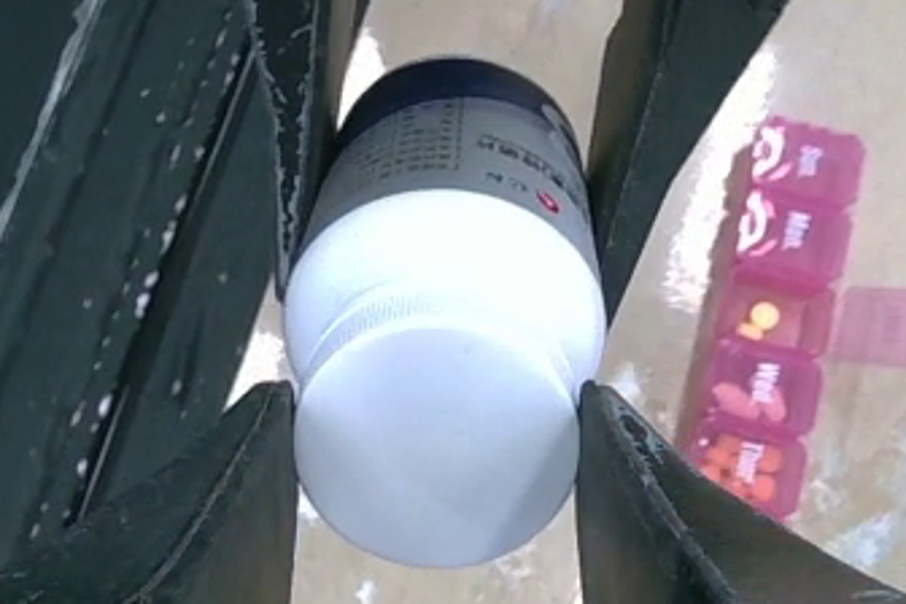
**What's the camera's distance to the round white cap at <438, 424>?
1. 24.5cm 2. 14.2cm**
2.

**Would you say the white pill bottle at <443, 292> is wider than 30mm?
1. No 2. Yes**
2.

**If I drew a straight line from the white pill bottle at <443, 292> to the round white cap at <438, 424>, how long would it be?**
1.8cm

